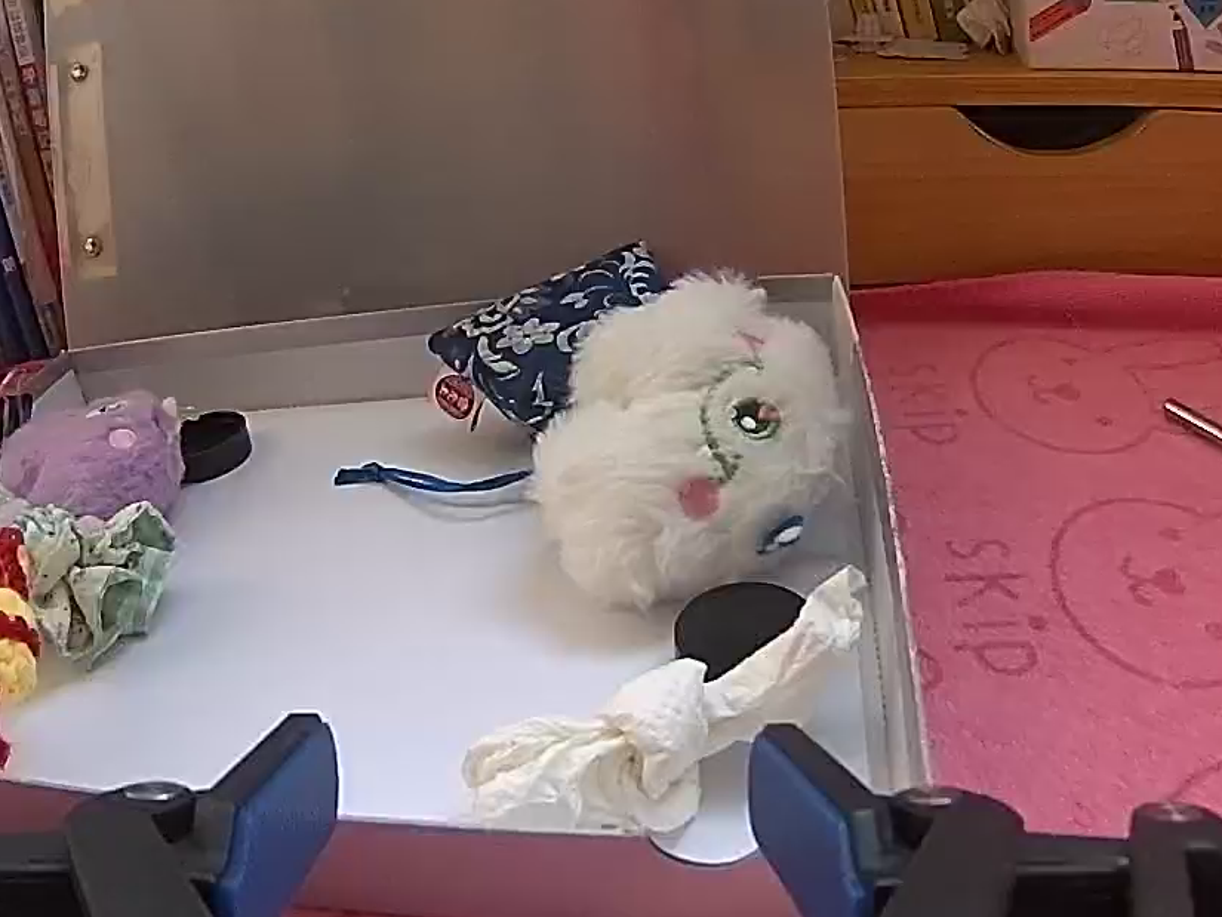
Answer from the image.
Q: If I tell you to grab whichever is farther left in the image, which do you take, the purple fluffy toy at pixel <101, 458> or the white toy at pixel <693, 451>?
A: the purple fluffy toy
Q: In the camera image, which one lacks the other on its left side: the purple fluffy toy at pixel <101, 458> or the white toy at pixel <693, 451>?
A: the purple fluffy toy
